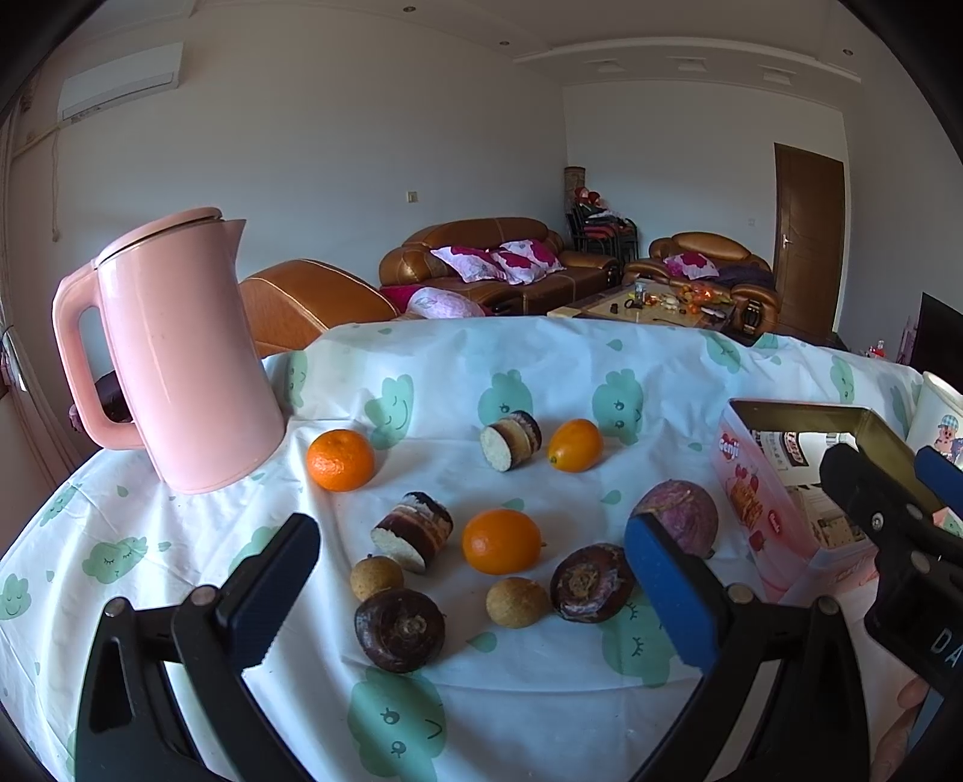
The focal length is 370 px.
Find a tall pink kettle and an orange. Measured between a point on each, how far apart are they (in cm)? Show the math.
Tall pink kettle: at (205, 414), depth ~ 22.8 cm
Orange: at (499, 541), depth ~ 16.8 cm
Difference in the image plane ~ 22.4 cm
Depth difference = 22.8 - 16.8 = 6.0 cm
Straight-line distance = sqrt(difference in the image plane**2 + depth difference**2) = sqrt(22.4**2 + 6.0**2) = 23.2 cm
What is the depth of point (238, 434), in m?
0.253
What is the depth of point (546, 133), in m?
3.334
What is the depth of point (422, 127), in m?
2.277
